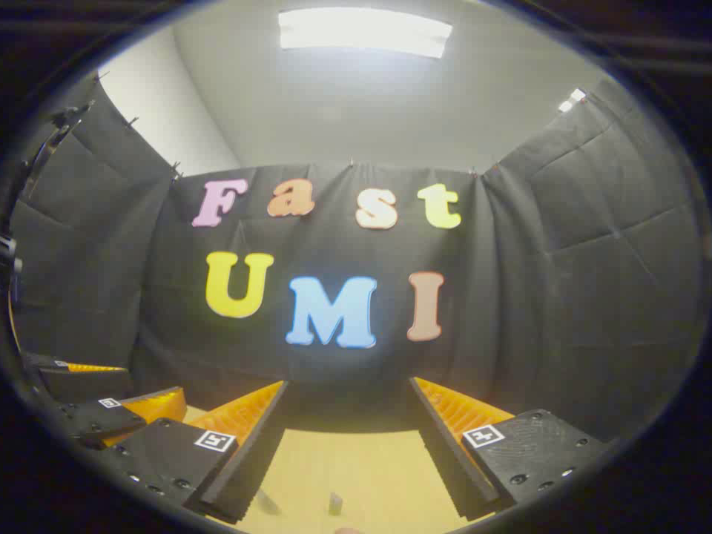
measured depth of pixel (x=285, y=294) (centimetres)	91.3
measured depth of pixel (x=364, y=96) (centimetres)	161.2
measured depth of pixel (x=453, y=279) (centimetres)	99.8
